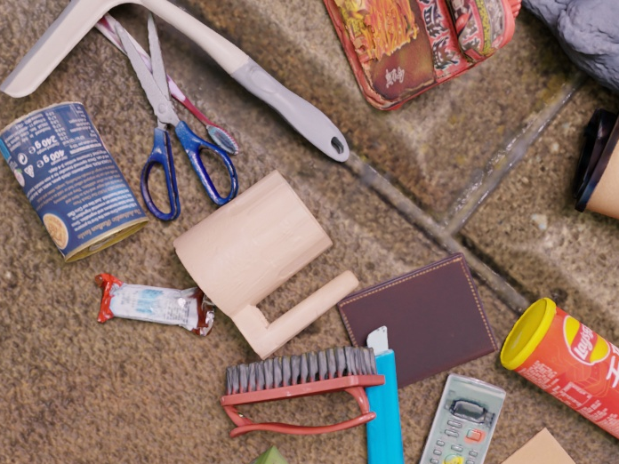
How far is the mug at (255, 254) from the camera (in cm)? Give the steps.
Edges: (219, 208), (308, 326)
True size parallel to the image plane ≈ 12.3 cm
Size in pixels = √((308 - 219)² + (326 - 208)²) = 148 px
Focal length ≈ 820 px
Depth = focal length · true size / size in pixels = 820 · 12.3 / 148 = 68.1 cm
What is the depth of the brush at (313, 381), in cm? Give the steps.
Edges: (221, 405), (385, 379)
True size parallel to the image plane ≈ 14.1 cm
Size in pixels = √((385 - 221)² + (405 - 379)²) = 166 px
Depth = focal length · true size / size in pixels = 820 · 14.1 / 166 = 69.7 cm
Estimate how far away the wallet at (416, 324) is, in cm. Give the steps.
Edges: (352, 344), (478, 295)
True size parallel to the image plane ≈ 12.1 cm
Size in pixels = √((478 - 352)² + (344 - 295)²) = 135 px
Depth = focal length · true size / size in pixels = 820 · 12.1 / 135 = 73.5 cm
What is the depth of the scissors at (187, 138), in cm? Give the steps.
Edges: (118, 20), (165, 221)
True size parallel to the image plane ≈ 17.2 cm
Size in pixels = √((165 - 118)² + (221 - 20)²) = 206 px
Depth = focal length · true size / size in pixels = 820 · 17.2 / 206 = 68.5 cm
